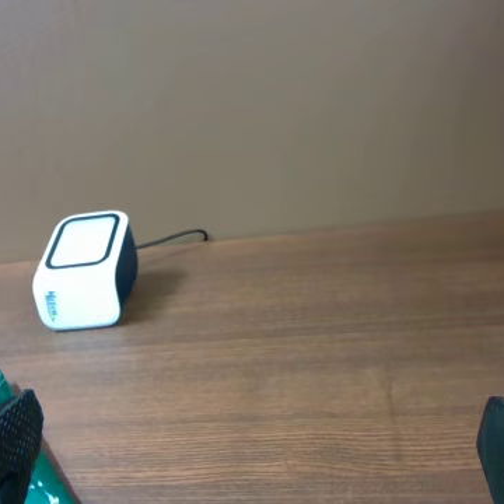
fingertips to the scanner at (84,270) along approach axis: 34 centimetres
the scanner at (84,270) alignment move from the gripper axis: Left: 18 centimetres; down: 14 centimetres
